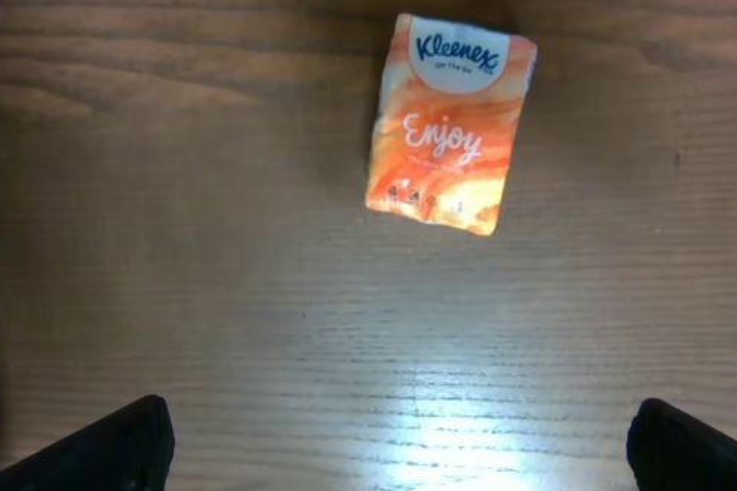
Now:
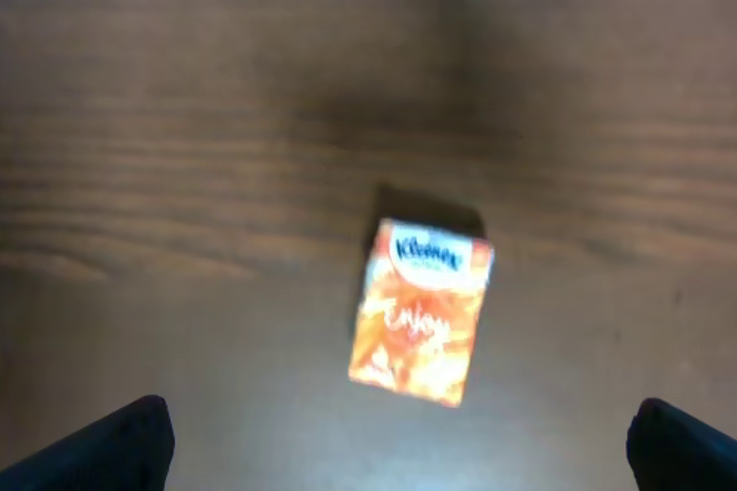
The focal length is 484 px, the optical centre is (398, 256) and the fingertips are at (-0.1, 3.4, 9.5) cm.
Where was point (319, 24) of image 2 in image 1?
out of view
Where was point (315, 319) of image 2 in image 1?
[324, 149]
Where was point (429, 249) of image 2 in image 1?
[457, 49]
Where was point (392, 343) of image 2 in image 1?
[414, 164]
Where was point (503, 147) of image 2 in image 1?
out of view
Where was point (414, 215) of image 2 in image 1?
[437, 13]
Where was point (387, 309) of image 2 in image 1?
[407, 123]
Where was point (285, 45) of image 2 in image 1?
out of view
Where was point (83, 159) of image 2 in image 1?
out of view
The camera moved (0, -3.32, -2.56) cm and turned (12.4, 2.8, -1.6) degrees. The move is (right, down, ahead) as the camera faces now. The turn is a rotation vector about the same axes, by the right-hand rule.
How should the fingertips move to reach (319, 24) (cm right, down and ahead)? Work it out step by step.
Match in image 1: out of view, so can't triangulate
Depth by eye: about 25.1 cm
Right of the camera = (x - centre x) * depth / focal length = (319 - 398) * 25.1 / 484 = -4.1 cm
Down from the camera = (y - centre y) * depth / focal length = (24 - 256) * 25.1 / 484 = -12.0 cm
From the fingertips = (right, down, depth) - fingertips = (-4.1, -12.0, 25.1) - (-0.1, 3.4, 9.5) = (-4.0, -15.4, 15.6) cm
Would the fingertips close on that exact spot? no
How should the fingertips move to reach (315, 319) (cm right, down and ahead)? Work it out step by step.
Match in image 1: (324, 149)
Lens distortion: small
Corrected for the turn = (324, 149) rotated by (-12.4, -2.8, 1.6) degrees = (303, 253)
Shift in y = 253 - 319 = -66 px
Pixels from centre = 253 - 256 = -3 px
Depth = (focal length * move down - pixels from centre * move ahead) / shift = (484 * (-3.32) - (-3) * (-2.56)) / (-66) = (-1606.88 - 7.68) / (-66) = -1614.56 / (-66) = 24.5 cm
Right of the camera = (x - centre x) * depth / focal length = (315 - 398) * 24.5 / 484 = -4.2 cm
Down from the camera = (y - centre y) * depth / focal length = (319 - 256) * 24.5 / 484 = 3.2 cm
From the fingertips = (right, down, depth) - fingertips = (-4.2, 3.2, 24.5) - (-0.1, 3.4, 9.5) = (-4.1, -0.2, 15.0) cm
Would the fingertips close on that exact spot? no
